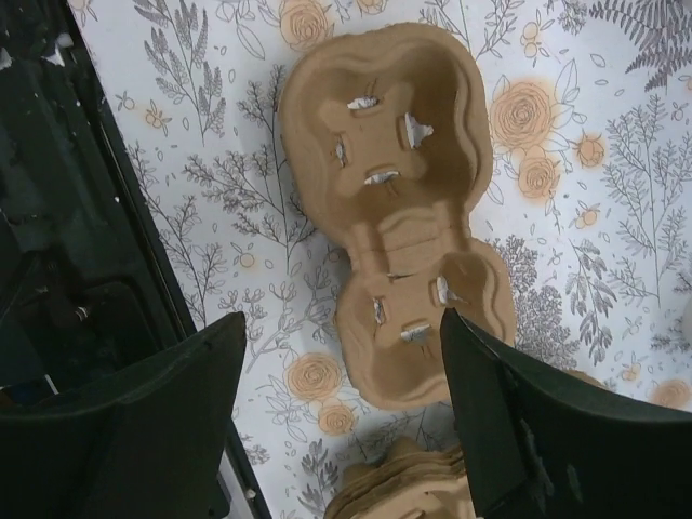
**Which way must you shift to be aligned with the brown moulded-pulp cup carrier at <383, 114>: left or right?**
Right, I think.

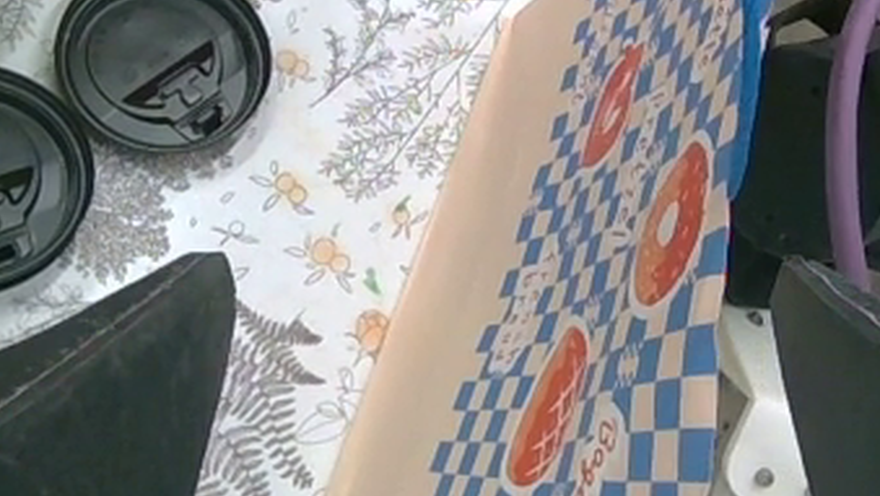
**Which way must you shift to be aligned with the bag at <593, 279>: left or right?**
Right, I think.

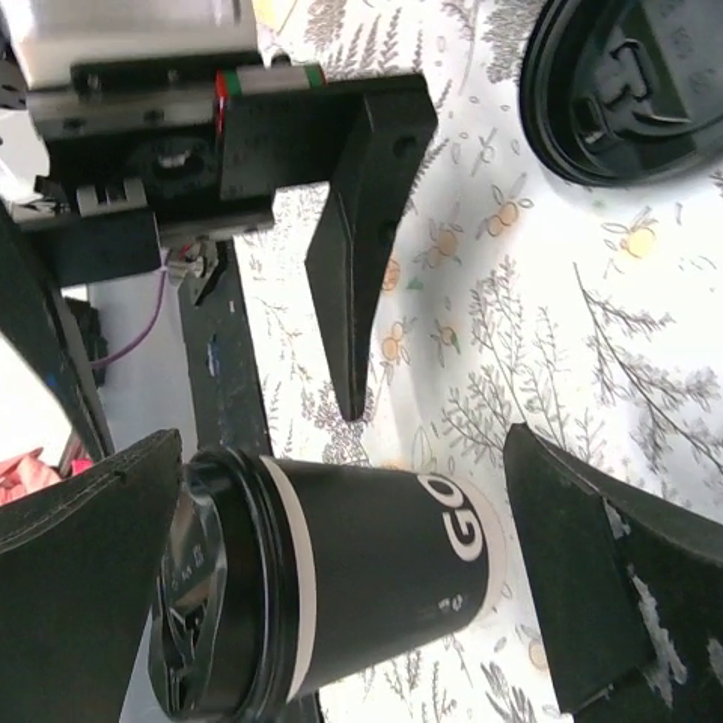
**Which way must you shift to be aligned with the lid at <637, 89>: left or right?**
Right, I think.

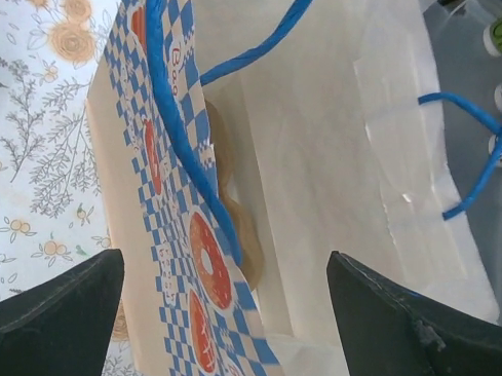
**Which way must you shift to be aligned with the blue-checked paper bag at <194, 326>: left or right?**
Left, I think.

